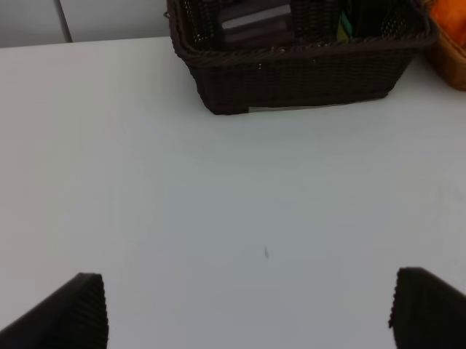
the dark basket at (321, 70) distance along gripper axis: 39.4 centimeters
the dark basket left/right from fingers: 9.2 centimeters right
